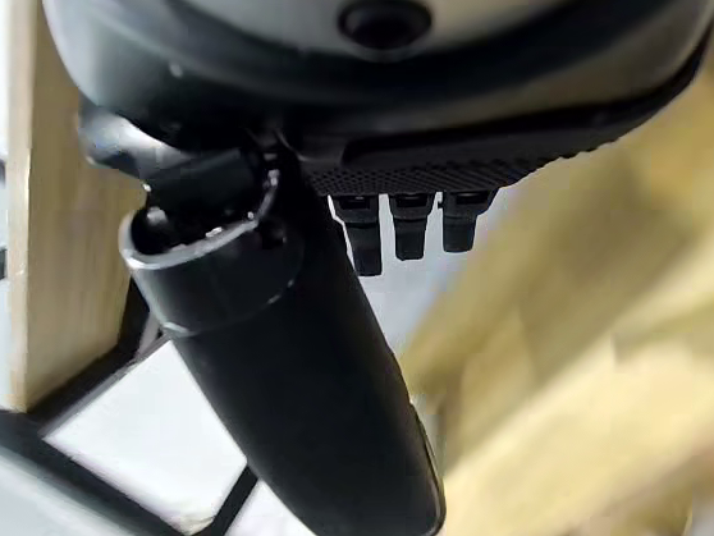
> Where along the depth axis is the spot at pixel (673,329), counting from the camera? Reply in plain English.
Approximately 0.214 meters.
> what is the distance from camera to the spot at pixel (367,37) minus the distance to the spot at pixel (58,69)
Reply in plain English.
Roughly -0.150 meters.
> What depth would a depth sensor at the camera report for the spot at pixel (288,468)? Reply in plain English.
Roughly 0.075 meters from the viewpoint.
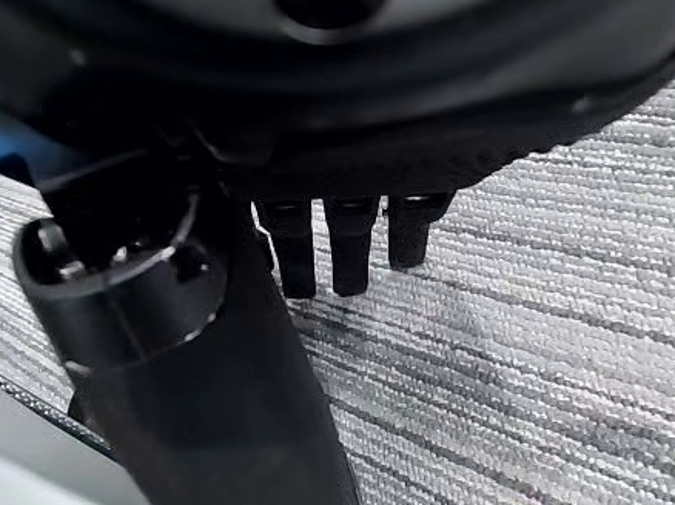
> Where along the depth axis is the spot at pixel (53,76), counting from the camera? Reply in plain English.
Approximately 0.045 meters.
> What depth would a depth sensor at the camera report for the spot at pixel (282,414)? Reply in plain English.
Roughly 0.074 meters from the viewpoint.
